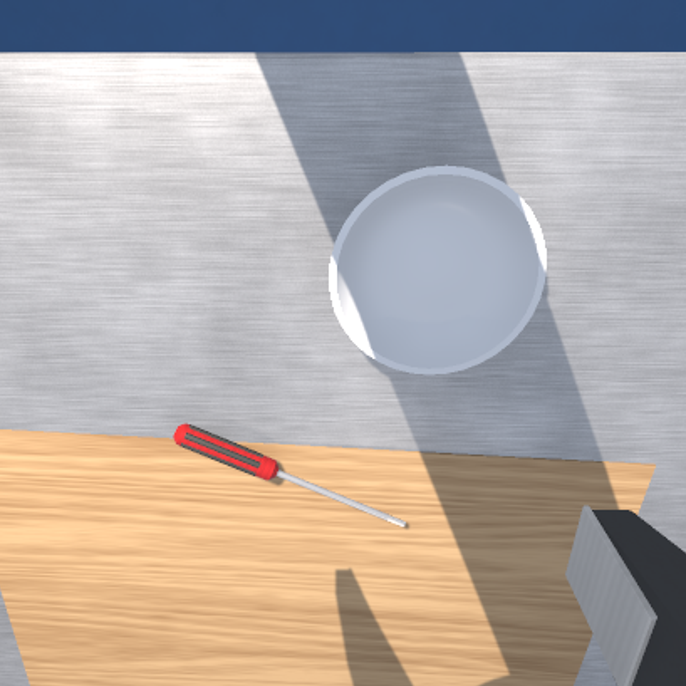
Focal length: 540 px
1. Compute the depth of the screwdriver seen at (x=255, y=463) in camera coordinates. Report lengths in cm. Number only.
26.1
2. Compute the depth of the point at (x=247, y=608) in camera coordinates. Report lengths in cm. Number only.
31.8
3. Compute the depth of the bowl seen at (x=436, y=270) in camera coordinates. Report lengths in cm. Number only.
22.9
4. Compute the depth of the point at (x=505, y=369) in camera coordinates. Report lengths in cm. Number only.
25.2
5. Compute the depth of the point at (x=269, y=222) in camera coordinates. Report lengths in cm. Number only.
22.5
6. Compute the depth of the point at (x=311, y=296) in camera coordinates. Report lengths in cm. Number only.
23.8
7. Range to the point at (x=332, y=467)? Report lengths in cm. Number only.
27.5
